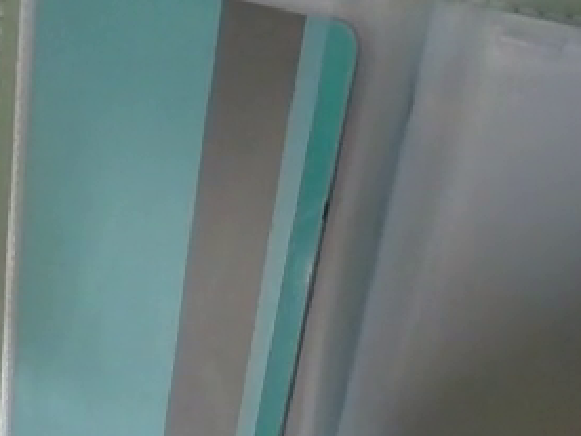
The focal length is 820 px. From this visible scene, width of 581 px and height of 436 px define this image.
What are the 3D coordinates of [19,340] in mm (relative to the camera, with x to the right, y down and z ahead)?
(-47, 21, 141)

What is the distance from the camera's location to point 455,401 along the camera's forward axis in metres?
0.10

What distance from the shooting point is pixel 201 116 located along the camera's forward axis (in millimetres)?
111

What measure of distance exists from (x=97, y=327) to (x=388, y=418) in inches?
1.98

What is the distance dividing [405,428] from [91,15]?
71mm

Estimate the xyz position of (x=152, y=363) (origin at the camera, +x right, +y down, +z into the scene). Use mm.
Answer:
(-21, 22, 124)

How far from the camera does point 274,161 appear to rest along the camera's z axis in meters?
0.11

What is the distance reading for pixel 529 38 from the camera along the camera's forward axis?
0.09 m

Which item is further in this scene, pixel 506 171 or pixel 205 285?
pixel 205 285

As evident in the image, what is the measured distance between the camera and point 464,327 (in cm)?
9.7

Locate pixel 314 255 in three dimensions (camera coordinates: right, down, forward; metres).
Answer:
(0.003, 0.005, 0.106)

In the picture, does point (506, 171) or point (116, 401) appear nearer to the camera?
point (506, 171)

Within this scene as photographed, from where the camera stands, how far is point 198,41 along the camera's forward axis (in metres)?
0.11

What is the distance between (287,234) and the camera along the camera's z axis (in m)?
0.11

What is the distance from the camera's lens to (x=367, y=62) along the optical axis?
0.10 meters

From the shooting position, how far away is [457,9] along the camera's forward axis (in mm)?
93

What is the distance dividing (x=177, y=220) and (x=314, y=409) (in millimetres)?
33

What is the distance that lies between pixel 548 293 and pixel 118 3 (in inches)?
2.70

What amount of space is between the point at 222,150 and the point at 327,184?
16mm
